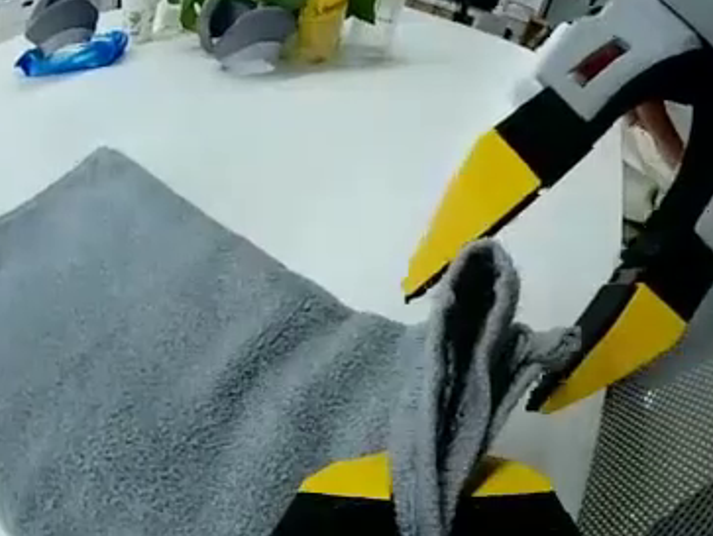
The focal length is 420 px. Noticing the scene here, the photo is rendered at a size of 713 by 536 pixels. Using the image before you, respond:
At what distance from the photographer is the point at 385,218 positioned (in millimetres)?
279

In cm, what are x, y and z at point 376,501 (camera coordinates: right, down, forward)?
(0.2, 5.0, 7.9)

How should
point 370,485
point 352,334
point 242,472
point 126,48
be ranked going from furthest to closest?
point 126,48, point 352,334, point 242,472, point 370,485

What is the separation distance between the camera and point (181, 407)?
15.4 centimetres

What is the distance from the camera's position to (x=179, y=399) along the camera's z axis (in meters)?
0.16

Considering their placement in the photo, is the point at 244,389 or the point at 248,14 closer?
the point at 244,389

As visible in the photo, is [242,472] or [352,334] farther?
[352,334]

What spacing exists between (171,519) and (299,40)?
54.4cm

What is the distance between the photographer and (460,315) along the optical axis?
9.3 centimetres

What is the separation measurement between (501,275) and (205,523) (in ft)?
0.43

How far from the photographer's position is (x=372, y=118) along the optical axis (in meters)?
0.41

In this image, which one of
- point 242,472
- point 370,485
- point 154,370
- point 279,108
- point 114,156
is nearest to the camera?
point 370,485

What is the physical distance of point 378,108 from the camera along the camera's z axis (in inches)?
17.28

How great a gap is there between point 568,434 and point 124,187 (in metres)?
0.31

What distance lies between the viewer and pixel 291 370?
178 millimetres

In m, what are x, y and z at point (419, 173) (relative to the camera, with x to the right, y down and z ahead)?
(0.051, -0.079, 0.338)

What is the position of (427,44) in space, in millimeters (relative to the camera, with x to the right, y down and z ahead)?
(140, -508, 835)

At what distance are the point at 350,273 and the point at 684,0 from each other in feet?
0.67

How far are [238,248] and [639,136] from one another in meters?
0.89

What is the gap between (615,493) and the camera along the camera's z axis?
0.474 feet

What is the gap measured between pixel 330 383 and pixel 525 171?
122mm

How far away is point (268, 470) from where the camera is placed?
142 millimetres

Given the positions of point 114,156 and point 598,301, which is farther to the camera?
point 114,156
